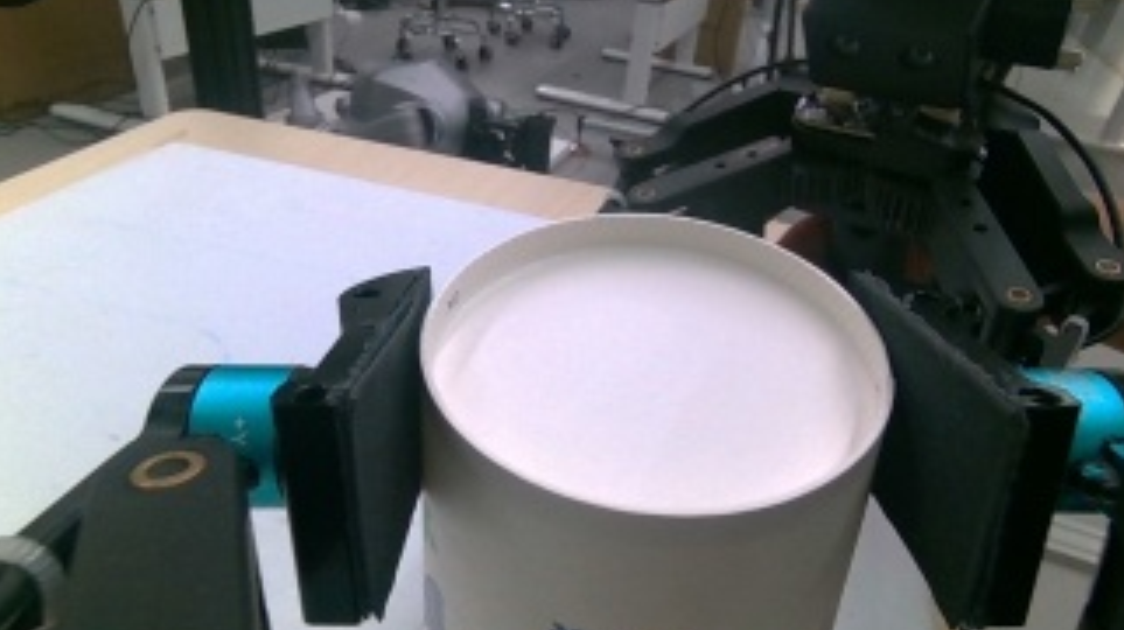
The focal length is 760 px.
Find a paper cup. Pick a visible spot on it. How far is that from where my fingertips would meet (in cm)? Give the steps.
Where the fingertips would meet: pixel (635, 367), depth ~ 11.4 cm
Paper cup: pixel (656, 365), depth ~ 9.2 cm
Forward = object depth - fingertip depth = 9.2 - 11.4 = -2.2 cm
Right of the fingertips ~ 0.1 cm
Down from the fingertips ~ -0.2 cm
Straight-line distance = sqrt(forward**2 + right**2 + down**2) = sqrt((-2.2)**2 + 0.1**2 + (-0.2)**2) = 2.2 cm
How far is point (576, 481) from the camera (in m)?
0.079
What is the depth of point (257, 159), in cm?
53.8
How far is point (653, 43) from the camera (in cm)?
253.7
